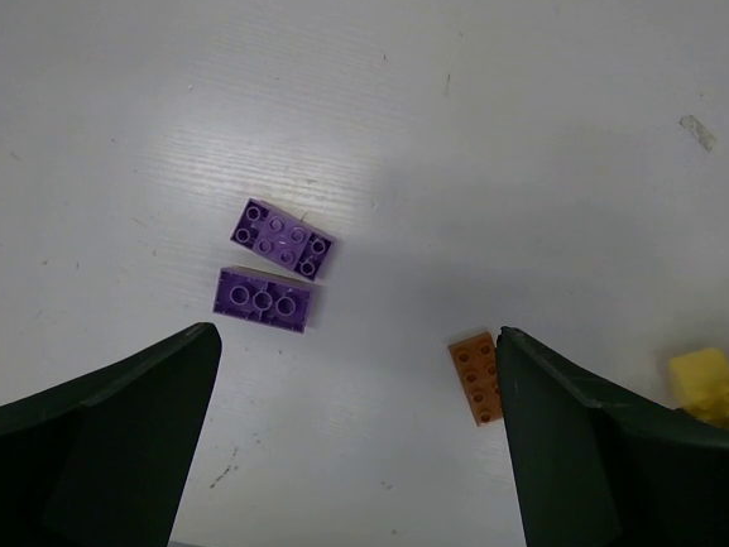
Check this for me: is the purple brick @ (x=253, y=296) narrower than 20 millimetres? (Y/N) N
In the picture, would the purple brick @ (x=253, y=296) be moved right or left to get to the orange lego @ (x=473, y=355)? Right
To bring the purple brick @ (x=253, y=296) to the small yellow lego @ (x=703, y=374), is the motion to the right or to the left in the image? Right
